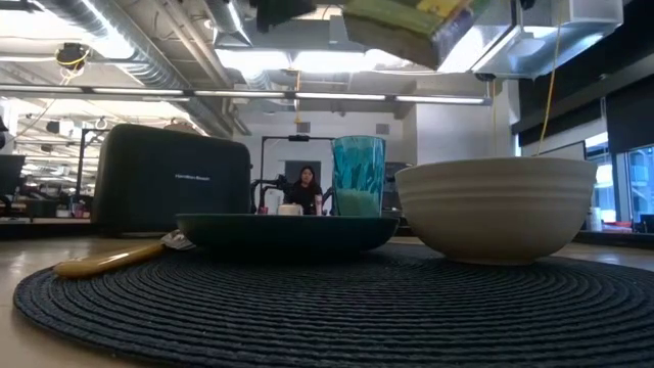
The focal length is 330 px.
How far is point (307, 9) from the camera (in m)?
0.550
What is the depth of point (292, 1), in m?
0.552
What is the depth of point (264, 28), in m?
0.572
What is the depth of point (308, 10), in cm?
55.3
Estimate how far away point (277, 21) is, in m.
0.558
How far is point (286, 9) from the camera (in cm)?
54.9
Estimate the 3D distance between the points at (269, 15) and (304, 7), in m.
0.059
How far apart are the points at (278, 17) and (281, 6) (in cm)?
2.0
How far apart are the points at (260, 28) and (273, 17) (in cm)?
3.2
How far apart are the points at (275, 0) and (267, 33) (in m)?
0.055
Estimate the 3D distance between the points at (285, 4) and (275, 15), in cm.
2.7
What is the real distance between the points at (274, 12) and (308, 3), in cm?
5.8
